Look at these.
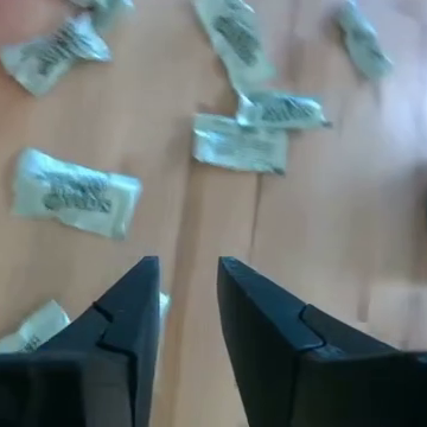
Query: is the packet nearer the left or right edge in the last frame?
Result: left
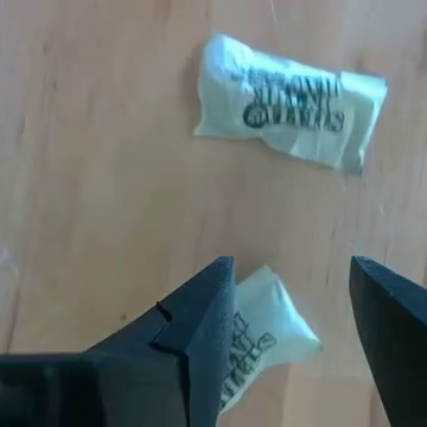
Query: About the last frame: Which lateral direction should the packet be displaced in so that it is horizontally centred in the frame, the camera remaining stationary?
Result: left
